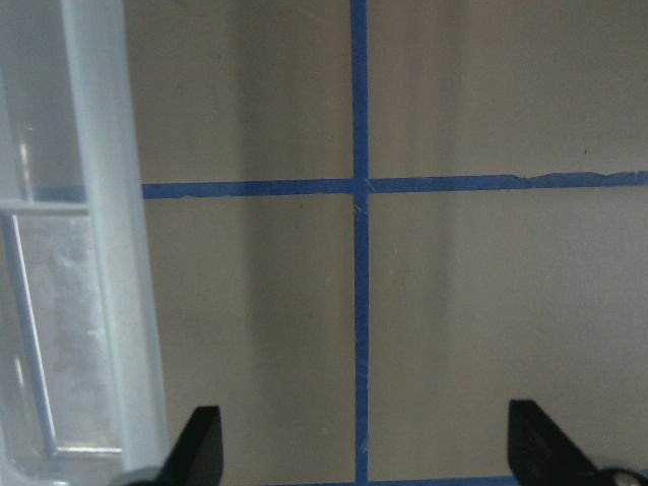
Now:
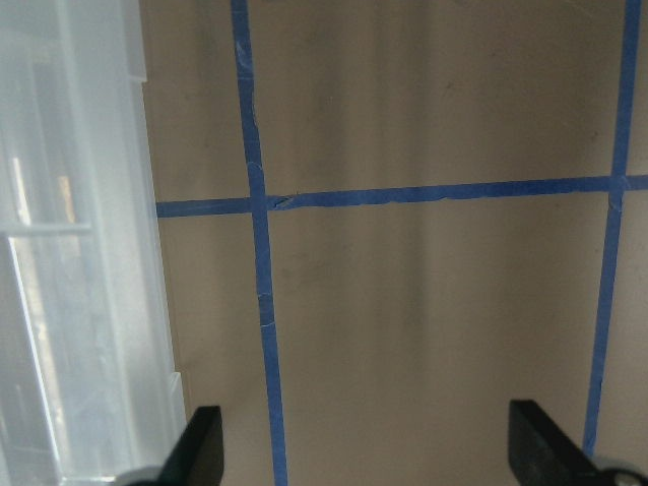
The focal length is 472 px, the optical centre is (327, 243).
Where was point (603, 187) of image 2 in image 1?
[346, 189]
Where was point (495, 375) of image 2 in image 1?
[258, 372]
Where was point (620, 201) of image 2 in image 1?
[364, 203]
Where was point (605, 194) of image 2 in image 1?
[349, 196]
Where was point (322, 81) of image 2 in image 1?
[51, 78]
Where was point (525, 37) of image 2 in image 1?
[250, 38]
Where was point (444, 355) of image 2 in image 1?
[204, 350]
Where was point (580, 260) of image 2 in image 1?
[331, 261]
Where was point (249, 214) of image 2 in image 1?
out of view
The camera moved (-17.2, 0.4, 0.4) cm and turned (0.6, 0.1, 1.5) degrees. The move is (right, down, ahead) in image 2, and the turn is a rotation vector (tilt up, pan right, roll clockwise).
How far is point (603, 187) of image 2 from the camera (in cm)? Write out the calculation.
Same point in image 1: (346, 189)
Lens distortion: small
Without the rotation = (346, 189) rotated by (-0.6, -0.1, -1.5) degrees = (344, 194)
Disparity in x = 344 − 603 = -259 px
Pixels from centre = 344 − 327 = 17 px
Depth = (focal length × move right − pixels from centre × move ahead) ÷ disparity = (472 × (-17.2) − 17 × 0.4) ÷ (-259) = (-8118.4 − 6.8) ÷ (-259) = -8125.2 ÷ (-259) = 31.4 cm
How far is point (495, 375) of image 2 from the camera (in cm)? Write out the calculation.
Same point in image 1: (258, 372)
Lens distortion: small
Without the rotation = (258, 372) rotated by (-0.6, -0.1, -1.5) degrees = (260, 379)
Disparity in x = 260 − 495 = -235 px
Pixels from centre = 260 − 327 = -67 px
Depth = (focal length × move right − pixels from centre × move ahead) ÷ disparity = (472 × (-17.2) − (-67) × 0.4) ÷ (-235) = (-8118.4 − (-26.8)) ÷ (-235) = -8091.6 ÷ (-235) = 34.4 cm
